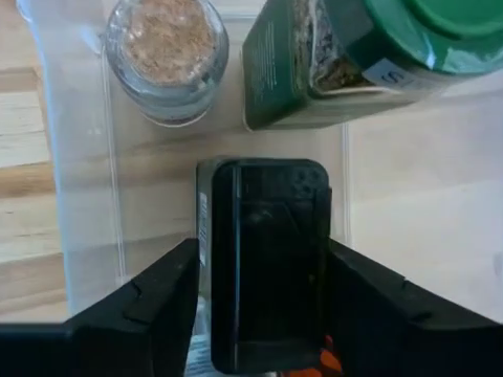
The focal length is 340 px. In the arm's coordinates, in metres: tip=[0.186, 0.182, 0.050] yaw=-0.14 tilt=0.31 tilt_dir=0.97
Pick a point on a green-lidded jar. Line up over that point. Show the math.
Green-lidded jar: pixel (359, 52)
Going straight down, the gripper lands at: (257, 250)
Error right in the picture ≈ 0.013 m
Error up in the picture ≈ 0.050 m
Picture right, in the arm's axes = (cos(yaw), sin(yaw)) = (cos(-0.14), sin(-0.14)) = (0.990, -0.140)
Picture up, in the arm's axes = (-sin(yaw), cos(yaw)) = (0.140, 0.990)
Move = error right × picture right + error up × picture up = 0.013 × (0.990, -0.140) + 0.050 × (0.140, 0.990) = (0.020, 0.048) m
Goal = tip + move = (0.186, 0.182) + (0.020, 0.048) = (0.206, 0.230) m
Distance to move = √(0.020² + 0.048²) = 0.052 m
Lined up before moving (within 0.02 m)? 0.052 ≥ 0.02, so no
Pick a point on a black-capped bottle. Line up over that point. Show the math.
Black-capped bottle: pixel (267, 261)
Going straight down, the gripper lands at: (257, 250)
Error right in the picture ≈ -0.002 m
Error up in the picture ≈ 0.003 m
Picture right, in the arm's axes = (cos(yaw), sin(yaw)) = (cos(-0.14), sin(-0.14)) = (0.990, -0.140)
Picture up, in the arm's axes = (-sin(yaw), cos(yaw)) = (0.140, 0.990)
Move = error right × picture right + error up × picture up = -0.002 × (0.990, -0.140) + 0.003 × (0.140, 0.990) = (-0.002, 0.003) m
Goal = tip + move = (0.186, 0.182) + (-0.002, 0.003) = (0.184, 0.185) m
Distance to move = √((-0.002)² + 0.003²) = 0.004 m
Lined up before moving (within 0.02 m)? 0.004 < 0.02, so yes
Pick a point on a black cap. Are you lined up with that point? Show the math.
Black cap: pixel (234, 209)
Going straight down, the gripper lands at: (257, 250)
Error right in the picture ≈ -0.010 m
Error up in the picture ≈ 0.017 m
Picture right, in the arm's axes = (cos(yaw), sin(yaw)) = (cos(-0.14), sin(-0.14)) = (0.990, -0.140)
Picture up, in the arm's axes = (-sin(yaw), cos(yaw)) = (0.140, 0.990)
Move = error right × picture right + error up × picture up = -0.010 × (0.990, -0.140) + 0.017 × (0.140, 0.990) = (-0.008, 0.018) m
Goal = tip + move = (0.186, 0.182) + (-0.008, 0.018) = (0.178, 0.200) m
Distance to move = √((-0.008)² + 0.018²) = 0.01970 m
Lined up (within 0.02 m)? 0.01970 < 0.02, so yes
